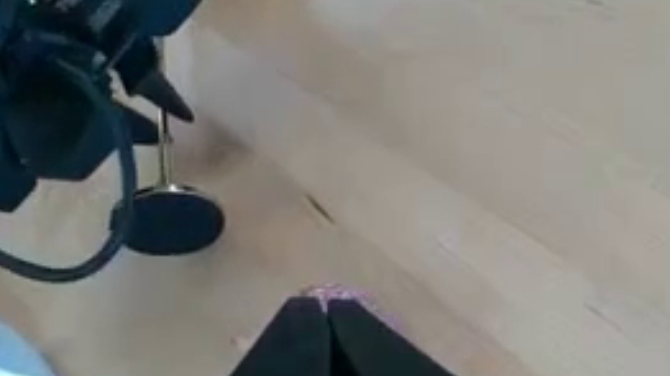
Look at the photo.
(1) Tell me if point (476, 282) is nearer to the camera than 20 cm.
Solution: no
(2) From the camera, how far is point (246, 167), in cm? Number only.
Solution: 51
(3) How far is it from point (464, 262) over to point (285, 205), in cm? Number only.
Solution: 12
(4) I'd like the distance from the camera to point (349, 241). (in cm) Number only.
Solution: 45
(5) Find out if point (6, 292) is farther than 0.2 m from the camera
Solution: yes
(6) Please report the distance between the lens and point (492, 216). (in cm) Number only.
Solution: 41
